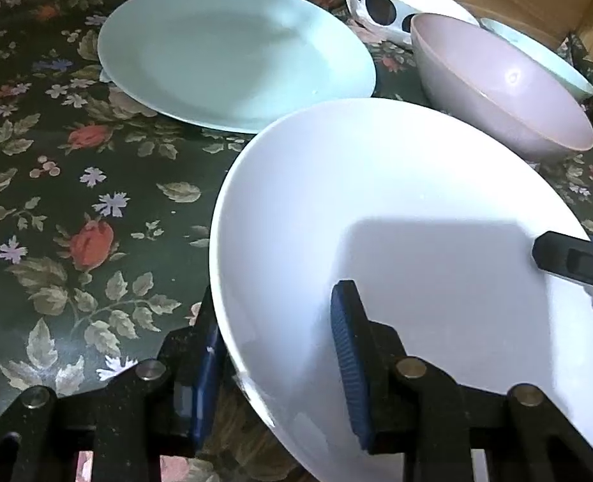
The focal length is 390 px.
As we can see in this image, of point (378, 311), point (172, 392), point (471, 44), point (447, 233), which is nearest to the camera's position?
point (172, 392)

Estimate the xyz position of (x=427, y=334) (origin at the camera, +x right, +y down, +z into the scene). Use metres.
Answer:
(0.050, 0.036, 0.141)

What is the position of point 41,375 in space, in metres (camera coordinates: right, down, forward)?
(-0.087, 0.050, 0.110)

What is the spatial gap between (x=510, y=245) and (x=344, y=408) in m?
0.125

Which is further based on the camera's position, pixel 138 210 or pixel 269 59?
pixel 269 59

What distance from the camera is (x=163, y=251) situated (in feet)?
0.482

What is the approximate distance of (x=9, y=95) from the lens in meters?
0.168

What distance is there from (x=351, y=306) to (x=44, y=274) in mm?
112

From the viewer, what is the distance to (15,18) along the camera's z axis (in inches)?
7.89

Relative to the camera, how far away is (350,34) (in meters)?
0.263

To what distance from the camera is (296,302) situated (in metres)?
0.128

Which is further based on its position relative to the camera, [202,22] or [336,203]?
[202,22]

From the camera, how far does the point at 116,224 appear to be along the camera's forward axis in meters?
0.148

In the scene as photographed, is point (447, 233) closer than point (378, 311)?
No

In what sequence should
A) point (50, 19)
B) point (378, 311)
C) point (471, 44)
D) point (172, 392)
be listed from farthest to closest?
point (471, 44)
point (50, 19)
point (378, 311)
point (172, 392)

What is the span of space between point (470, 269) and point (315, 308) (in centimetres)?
7.9

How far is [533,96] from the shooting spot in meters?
0.270

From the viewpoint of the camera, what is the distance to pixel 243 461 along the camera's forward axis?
11.6 cm

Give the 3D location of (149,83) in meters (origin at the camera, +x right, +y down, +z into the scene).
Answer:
(-0.085, -0.089, 0.199)

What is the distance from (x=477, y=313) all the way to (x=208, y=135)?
0.499 ft

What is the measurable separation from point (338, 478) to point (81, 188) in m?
0.149

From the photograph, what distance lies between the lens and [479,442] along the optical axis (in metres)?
0.069

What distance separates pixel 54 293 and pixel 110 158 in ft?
0.239
